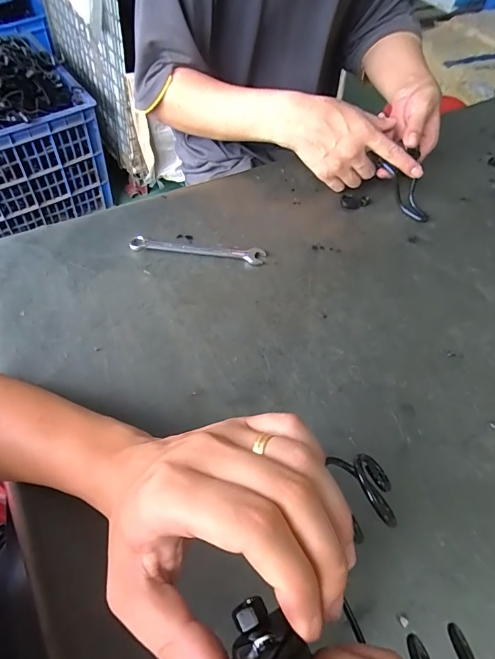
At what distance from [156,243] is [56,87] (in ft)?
3.679

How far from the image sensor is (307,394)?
389 mm

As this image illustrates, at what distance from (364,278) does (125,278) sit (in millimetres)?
292

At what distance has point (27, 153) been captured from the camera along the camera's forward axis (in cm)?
115.6

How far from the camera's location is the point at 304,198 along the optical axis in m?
0.559

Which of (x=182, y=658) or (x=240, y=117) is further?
(x=240, y=117)

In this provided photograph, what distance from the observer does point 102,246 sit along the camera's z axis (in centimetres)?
46.5

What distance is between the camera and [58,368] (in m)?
0.370

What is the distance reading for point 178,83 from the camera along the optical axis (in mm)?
545

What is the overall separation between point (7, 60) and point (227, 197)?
1.147 meters

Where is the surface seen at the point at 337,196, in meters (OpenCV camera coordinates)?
(0.128, -0.193, 0.564)

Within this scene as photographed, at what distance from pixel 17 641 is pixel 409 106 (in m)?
0.785

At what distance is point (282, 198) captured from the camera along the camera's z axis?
0.546 m

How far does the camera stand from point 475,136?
0.695 metres

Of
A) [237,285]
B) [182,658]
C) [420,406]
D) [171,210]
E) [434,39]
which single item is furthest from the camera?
[434,39]

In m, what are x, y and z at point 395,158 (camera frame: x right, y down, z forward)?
(0.193, -0.225, 0.517)

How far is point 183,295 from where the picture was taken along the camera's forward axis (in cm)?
43.9

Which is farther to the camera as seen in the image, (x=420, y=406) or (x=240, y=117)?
(x=240, y=117)

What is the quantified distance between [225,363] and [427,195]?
41.1 cm

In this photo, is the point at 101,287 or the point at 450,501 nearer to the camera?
the point at 450,501

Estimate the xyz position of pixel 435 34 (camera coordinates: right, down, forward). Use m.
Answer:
(0.951, -1.507, 2.019)

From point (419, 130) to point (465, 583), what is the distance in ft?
1.705

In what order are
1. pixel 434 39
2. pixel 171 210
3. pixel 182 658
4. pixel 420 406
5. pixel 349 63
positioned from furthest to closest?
pixel 434 39 > pixel 349 63 > pixel 171 210 > pixel 420 406 > pixel 182 658
